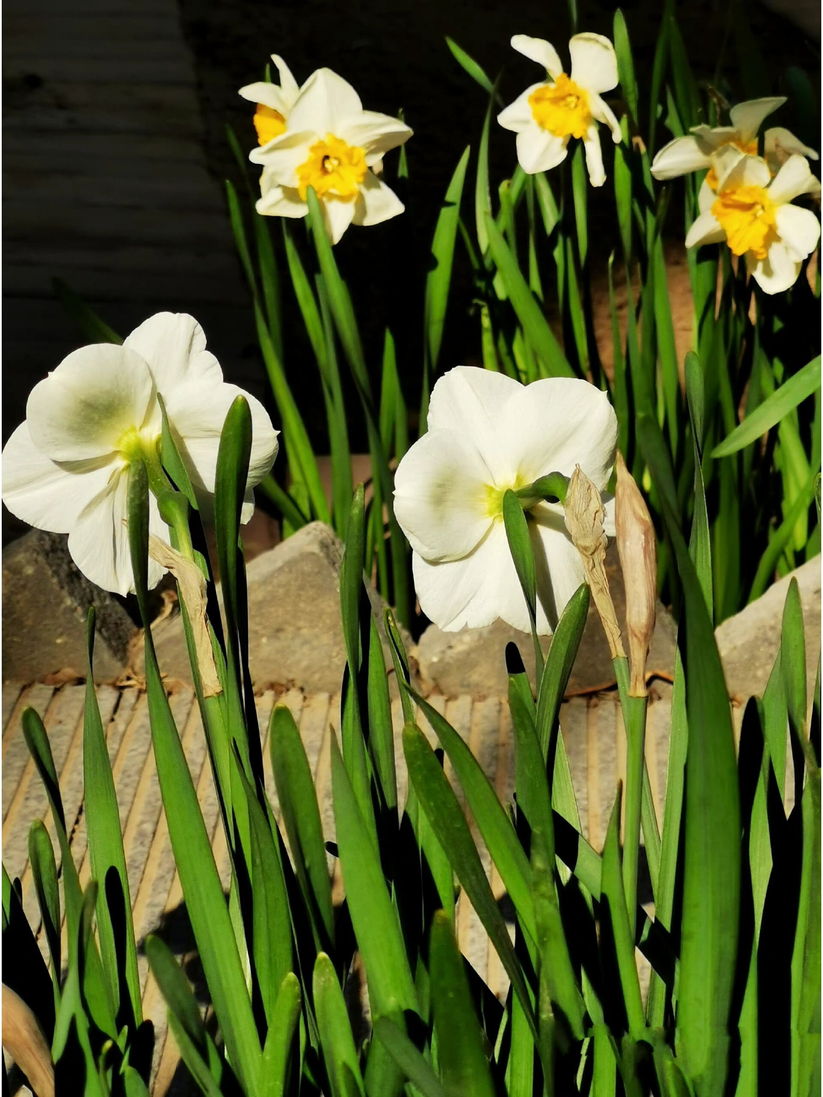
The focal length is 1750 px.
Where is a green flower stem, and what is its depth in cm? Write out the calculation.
Position in the image: (185, 549)
Edges: (156, 450), (228, 802)
Size in pixels = sqrt((228 - 156)^2 + (802 - 450)^2) = 359 px
Physical size ≈ 12.3 cm
Depth = focal length * physical size / size in pixels = 1750 * 12.3 / 359 = 60.0 cm
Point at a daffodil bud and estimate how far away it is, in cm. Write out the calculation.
Position in the image: (637, 572)
Edges: (619, 453), (643, 694)
Size in pixels = sqrt((643 - 619)^2 + (694 - 453)^2) = 242 px
Physical size ≈ 7.6 cm
Depth = focal length * physical size / size in pixels = 1750 * 7.6 / 242 = 55.0 cm
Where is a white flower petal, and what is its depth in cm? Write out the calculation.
Position in the image: (442, 495)
Edges: (442, 430), (443, 559)
Size in pixels = sqrt((443 - 442)^2 + (559 - 430)^2) = 129 px
Physical size ≈ 4.4 cm
Depth = focal length * physical size / size in pixels = 1750 * 4.4 / 129 = 59.7 cm
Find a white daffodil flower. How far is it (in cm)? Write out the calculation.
Position in the image: (477, 483)
Edges: (455, 630), (535, 382)
Size in pixels = sqrt((535 - 455)^2 + (630 - 382)^2) = 261 px
Physical size ≈ 9.0 cm
Depth = focal length * physical size / size in pixels = 1750 * 9.0 / 261 = 60.3 cm
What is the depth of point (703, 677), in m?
0.53
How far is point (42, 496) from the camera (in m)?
0.62
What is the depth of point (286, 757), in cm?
57.9
